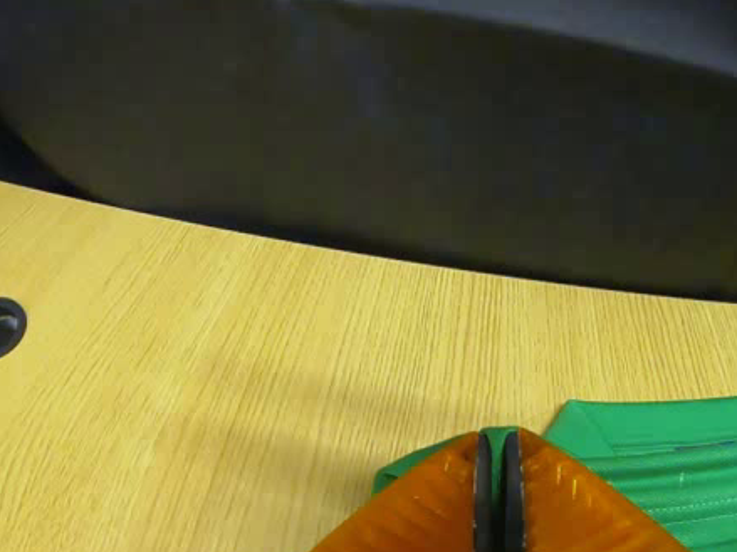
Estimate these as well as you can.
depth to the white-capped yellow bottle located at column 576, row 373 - No white-capped yellow bottle visible
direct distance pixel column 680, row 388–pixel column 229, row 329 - 26 cm
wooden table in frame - True
